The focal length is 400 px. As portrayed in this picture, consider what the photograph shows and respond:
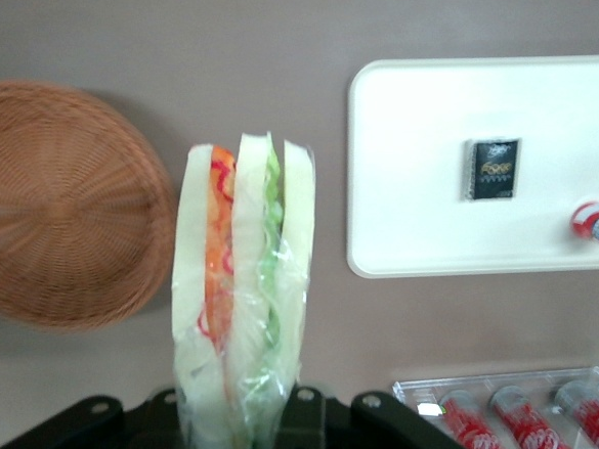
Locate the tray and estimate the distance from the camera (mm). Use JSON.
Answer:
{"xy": [428, 167], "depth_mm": 497}

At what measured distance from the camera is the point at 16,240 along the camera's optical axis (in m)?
0.494

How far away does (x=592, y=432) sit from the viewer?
522 millimetres

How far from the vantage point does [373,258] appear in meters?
0.528

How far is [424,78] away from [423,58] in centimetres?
2.2

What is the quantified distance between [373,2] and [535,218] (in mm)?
339

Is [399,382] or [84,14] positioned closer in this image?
[84,14]

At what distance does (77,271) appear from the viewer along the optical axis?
50.7 centimetres

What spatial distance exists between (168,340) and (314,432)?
51.1 cm

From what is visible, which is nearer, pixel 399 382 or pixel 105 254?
pixel 105 254

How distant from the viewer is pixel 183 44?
451 millimetres

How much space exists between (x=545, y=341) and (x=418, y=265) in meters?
0.235

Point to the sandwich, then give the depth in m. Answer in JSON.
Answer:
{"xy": [240, 310], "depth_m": 0.117}

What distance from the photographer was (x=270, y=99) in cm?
47.1

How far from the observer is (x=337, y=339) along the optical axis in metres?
0.563

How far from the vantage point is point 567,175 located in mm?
505

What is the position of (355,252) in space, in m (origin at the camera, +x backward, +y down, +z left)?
(-0.525, 0.037, -0.074)

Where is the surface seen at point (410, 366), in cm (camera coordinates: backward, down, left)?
(-58.0, 21.0, -16.3)

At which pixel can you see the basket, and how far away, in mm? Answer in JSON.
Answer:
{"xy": [59, 203], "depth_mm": 483}

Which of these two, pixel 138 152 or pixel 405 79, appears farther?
pixel 405 79
